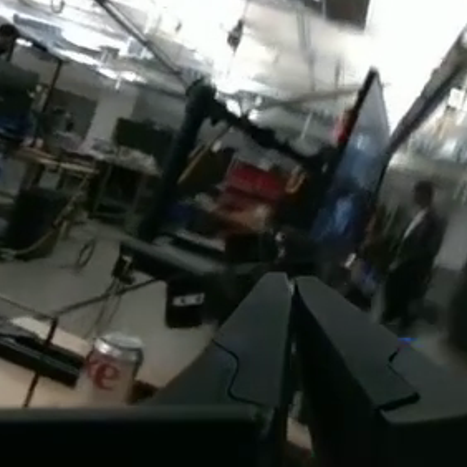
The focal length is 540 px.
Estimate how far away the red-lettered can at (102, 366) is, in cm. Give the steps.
Real size ~ 6.2 cm
Edge pixels: (85, 360), (135, 377)
Size in the image = sqrt((135 - 85)**2 + (377 - 360)**2) = 53 px
Distance from the camera = focal length * real size / size in the image = 540 * 6.2 / 53 = 63.2 cm
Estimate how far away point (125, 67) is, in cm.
517.3
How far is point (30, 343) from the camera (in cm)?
79.6
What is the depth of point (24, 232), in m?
4.260
